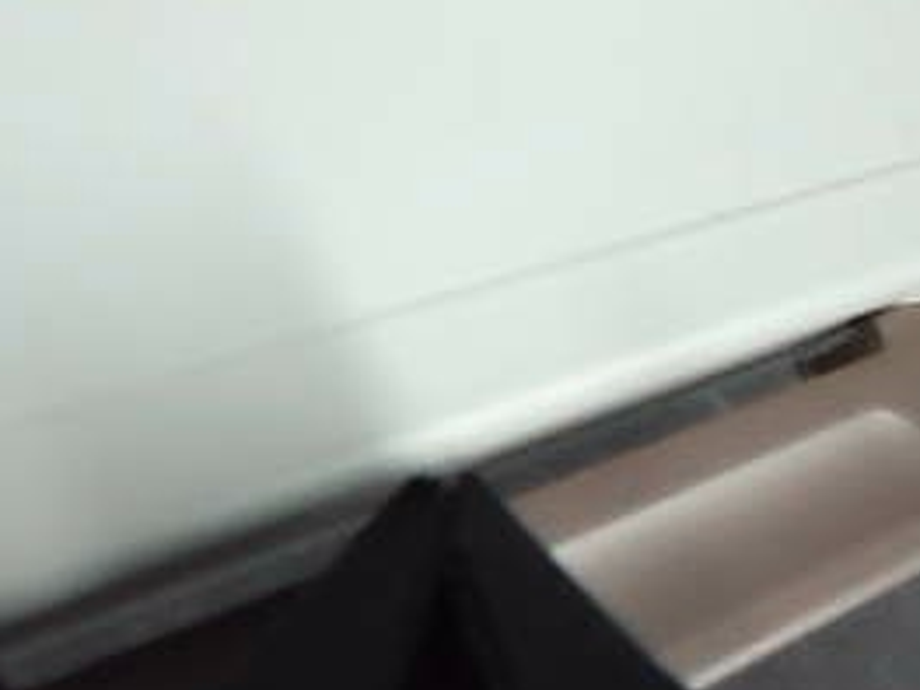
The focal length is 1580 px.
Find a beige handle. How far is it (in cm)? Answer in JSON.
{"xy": [802, 488], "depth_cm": 17.1}
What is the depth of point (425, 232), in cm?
13.9
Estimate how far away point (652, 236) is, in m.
0.151
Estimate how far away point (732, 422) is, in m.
0.169
